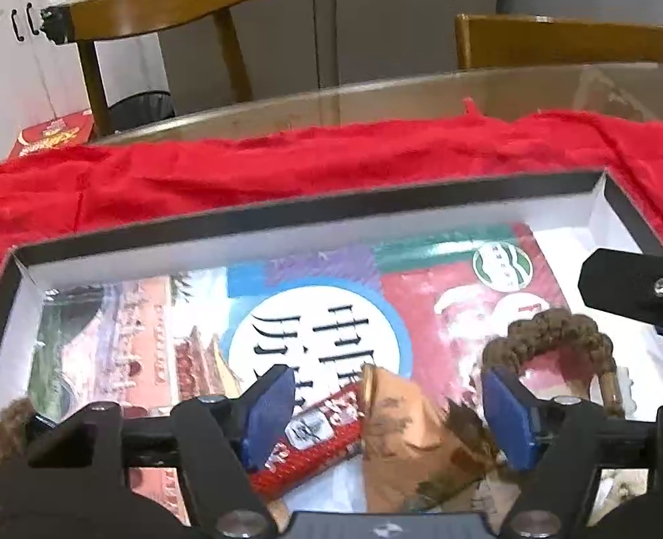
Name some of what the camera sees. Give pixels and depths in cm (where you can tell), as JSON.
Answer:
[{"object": "red blanket", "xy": [258, 174], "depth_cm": 30.0}, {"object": "brown bead bracelet", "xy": [558, 338]}, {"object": "tabletop", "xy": [391, 98], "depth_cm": 40.3}, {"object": "crumpled tan packet", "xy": [418, 441], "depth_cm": 14.3}, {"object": "red snack wrapper", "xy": [311, 444], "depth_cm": 17.9}, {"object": "shallow black-rimmed box", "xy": [324, 214], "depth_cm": 24.1}]

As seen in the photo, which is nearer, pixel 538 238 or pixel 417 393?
pixel 417 393

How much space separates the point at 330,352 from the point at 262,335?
33mm

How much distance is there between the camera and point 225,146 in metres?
0.337

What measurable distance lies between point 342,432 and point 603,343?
0.113m

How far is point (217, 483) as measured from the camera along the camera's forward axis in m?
0.073

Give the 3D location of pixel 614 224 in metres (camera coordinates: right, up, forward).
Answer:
(0.148, 0.024, 0.231)

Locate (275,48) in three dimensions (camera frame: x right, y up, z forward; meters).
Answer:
(-0.156, 0.569, 1.202)

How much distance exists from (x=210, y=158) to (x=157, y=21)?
667mm

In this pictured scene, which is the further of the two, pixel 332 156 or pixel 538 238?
pixel 332 156

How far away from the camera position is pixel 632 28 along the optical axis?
542mm

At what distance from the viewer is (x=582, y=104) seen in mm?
393

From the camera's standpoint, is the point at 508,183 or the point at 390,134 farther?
the point at 390,134

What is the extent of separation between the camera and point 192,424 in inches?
3.65

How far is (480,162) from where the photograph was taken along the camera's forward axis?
30.5 cm

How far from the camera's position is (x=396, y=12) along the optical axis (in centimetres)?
119.8

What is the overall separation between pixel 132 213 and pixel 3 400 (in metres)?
0.140

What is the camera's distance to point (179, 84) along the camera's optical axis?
1.217 meters
